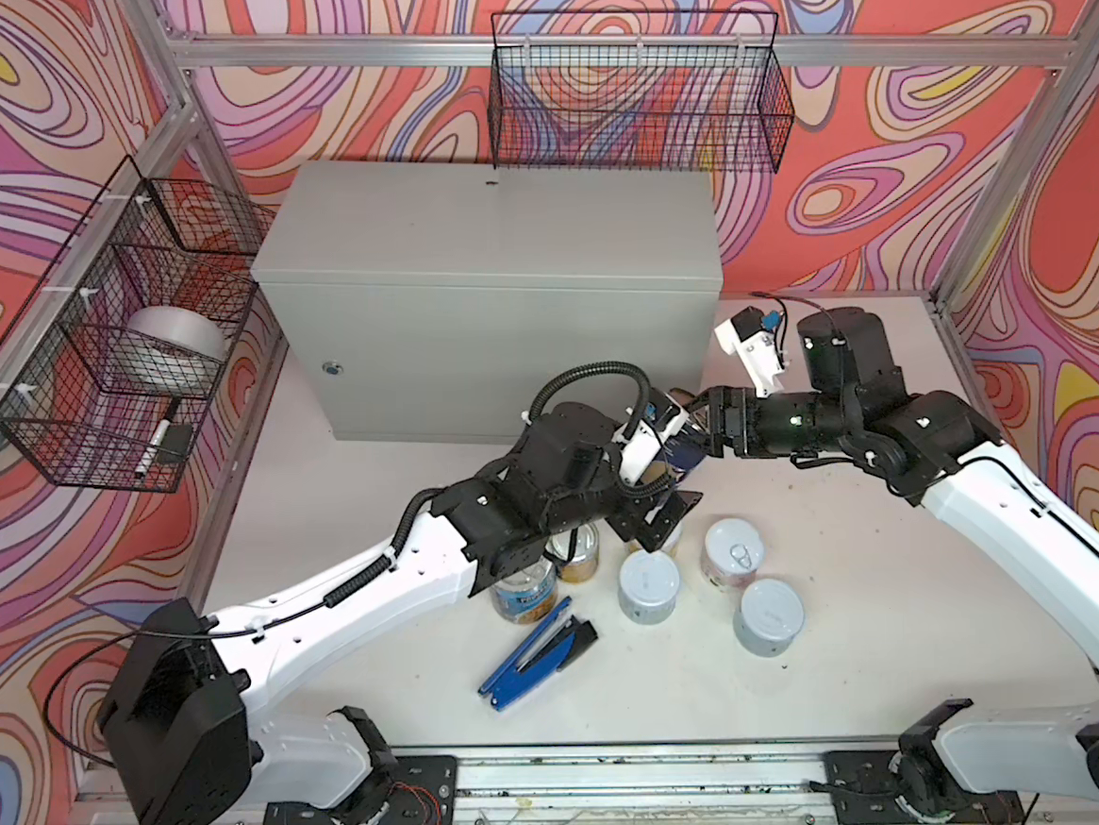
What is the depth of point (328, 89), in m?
0.983
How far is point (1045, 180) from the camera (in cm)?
103.1
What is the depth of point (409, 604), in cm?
50.7
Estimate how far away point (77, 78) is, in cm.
77.5
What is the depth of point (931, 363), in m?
1.173
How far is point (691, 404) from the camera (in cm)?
67.2
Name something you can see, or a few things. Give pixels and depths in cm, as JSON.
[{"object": "white tape roll", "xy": [161, 345], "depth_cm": 69.8}, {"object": "aluminium front rail", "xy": [540, 824], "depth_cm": 73.4}]
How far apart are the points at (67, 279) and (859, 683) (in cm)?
99.7
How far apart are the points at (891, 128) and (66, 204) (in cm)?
109.1
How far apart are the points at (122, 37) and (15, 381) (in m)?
0.479
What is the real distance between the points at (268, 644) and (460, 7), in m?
0.805
